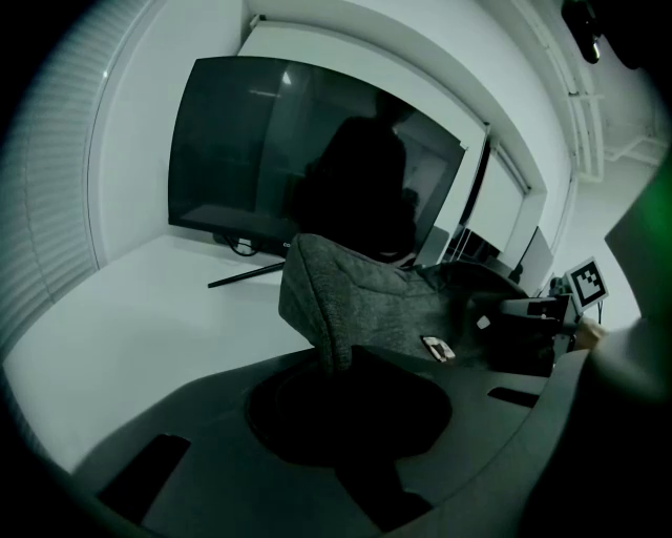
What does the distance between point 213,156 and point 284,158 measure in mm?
138

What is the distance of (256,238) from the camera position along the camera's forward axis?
310 mm

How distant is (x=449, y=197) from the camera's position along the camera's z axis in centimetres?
67.1

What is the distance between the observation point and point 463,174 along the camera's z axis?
0.63 metres

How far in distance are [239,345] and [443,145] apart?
1.772ft

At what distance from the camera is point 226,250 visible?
0.42 meters

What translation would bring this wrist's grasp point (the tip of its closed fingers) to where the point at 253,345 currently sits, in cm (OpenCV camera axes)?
(-14.1, 6.7, 10.7)

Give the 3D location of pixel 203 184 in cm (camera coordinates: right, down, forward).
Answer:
(-26.5, -16.4, 23.3)

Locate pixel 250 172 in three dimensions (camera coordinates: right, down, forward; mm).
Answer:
(-162, -175, 243)

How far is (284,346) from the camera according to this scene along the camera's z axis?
23.4cm

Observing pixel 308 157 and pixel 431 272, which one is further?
pixel 431 272

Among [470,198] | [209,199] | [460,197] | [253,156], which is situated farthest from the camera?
[470,198]

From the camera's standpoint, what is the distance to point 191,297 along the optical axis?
0.24 m

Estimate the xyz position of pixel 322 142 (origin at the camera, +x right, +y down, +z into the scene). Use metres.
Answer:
(-0.028, -0.222, 0.236)

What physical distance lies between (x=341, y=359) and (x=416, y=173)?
0.36 metres

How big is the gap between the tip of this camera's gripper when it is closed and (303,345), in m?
0.17

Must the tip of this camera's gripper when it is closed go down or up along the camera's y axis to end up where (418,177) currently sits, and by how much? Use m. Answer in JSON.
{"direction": "up", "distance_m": 0.245}

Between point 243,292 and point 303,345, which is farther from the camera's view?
point 243,292

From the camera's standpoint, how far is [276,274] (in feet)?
1.29

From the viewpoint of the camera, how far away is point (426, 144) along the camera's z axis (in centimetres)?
25.1

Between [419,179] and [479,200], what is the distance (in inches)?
35.29

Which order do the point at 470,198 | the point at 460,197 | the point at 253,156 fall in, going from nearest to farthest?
the point at 253,156
the point at 460,197
the point at 470,198

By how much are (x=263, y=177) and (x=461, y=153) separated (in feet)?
1.42

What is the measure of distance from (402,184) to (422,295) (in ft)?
0.73

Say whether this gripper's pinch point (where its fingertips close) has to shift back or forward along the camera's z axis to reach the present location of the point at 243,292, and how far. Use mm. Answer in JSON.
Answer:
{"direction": "forward", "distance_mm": 195}

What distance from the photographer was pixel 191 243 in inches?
15.67
